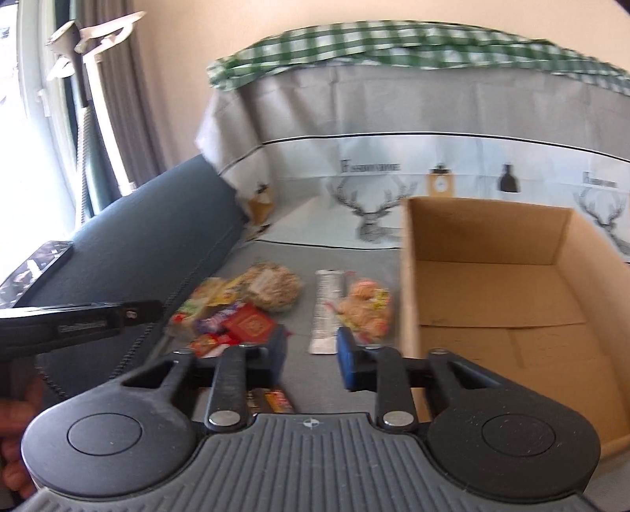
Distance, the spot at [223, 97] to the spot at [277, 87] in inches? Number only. 5.1
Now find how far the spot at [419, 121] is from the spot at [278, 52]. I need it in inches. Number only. 13.9
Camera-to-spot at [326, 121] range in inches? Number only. 23.5
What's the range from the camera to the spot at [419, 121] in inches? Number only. 21.8
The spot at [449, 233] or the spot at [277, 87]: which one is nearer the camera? spot at [449, 233]
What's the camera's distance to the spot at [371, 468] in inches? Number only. 1.7
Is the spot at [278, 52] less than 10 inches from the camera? no
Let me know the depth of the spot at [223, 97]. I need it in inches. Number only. 23.0
